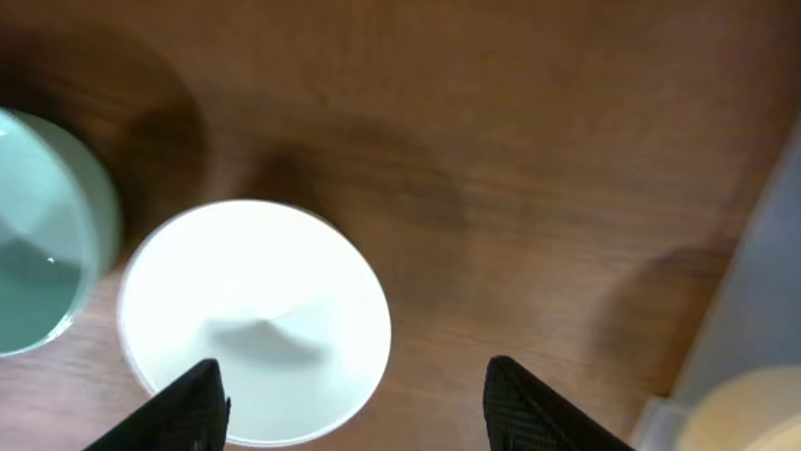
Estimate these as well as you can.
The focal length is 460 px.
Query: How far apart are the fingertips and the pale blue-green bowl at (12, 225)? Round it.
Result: 24 cm
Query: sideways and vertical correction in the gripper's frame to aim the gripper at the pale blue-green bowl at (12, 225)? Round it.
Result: 19 cm left; 4 cm down
